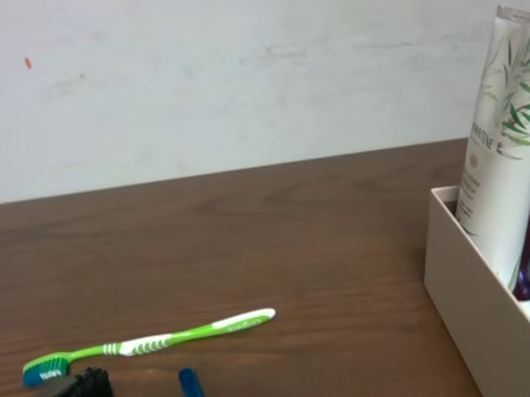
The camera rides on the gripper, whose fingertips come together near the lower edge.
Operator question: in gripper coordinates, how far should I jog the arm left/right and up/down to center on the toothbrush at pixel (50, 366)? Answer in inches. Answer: The gripper should go 7.4 in left and 6.0 in down.
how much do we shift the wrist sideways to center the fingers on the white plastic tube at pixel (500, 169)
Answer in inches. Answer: 4.3 in right, approximately.
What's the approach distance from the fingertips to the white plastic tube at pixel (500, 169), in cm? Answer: That'd be 17.7 cm.
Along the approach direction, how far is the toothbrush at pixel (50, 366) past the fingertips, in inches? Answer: Approx. 6.7 in.
